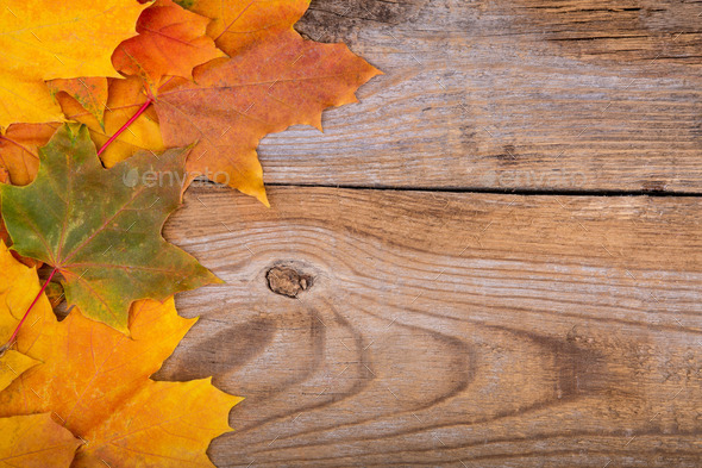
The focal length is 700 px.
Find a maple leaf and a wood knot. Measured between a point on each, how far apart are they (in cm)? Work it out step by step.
Maple leaf: pixel (255, 103), depth: about 34.2 cm
Wood knot: pixel (287, 281), depth: about 35.8 cm
Difference across the image: about 8.9 cm
Depth difference = 35.8 - 34.2 = 1.6 cm
Distance = sqrt(difference across the image^2 + depth difference^2) = sqrt(8.9^2 + 1.6^2) = 9.0 cm
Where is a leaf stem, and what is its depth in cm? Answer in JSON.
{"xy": [126, 125], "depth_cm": 34.2}
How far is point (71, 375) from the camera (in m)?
0.344
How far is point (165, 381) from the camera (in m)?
0.353
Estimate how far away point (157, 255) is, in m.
0.343
